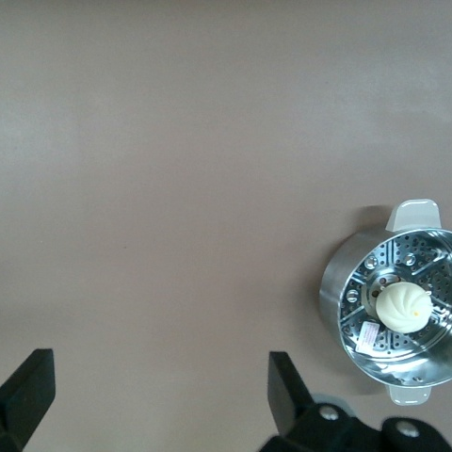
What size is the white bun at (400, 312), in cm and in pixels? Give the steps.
True size ≈ 8.0 cm
Edges: (392, 331), (414, 283)
Size in pixels = sqrt((414 - 392)^2 + (331 - 283)^2) = 53 px
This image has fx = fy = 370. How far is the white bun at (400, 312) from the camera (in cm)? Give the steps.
Distance = focal length * true size / size in pixels = 370 * 8.0 / 53 = 55.8 cm
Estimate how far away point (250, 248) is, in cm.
57.8
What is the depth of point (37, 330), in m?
0.60
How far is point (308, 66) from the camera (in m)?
0.54
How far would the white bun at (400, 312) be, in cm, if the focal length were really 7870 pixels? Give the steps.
Distance = focal length * true size / size in pixels = 7870 * 8.0 / 53 = 1187.9 cm
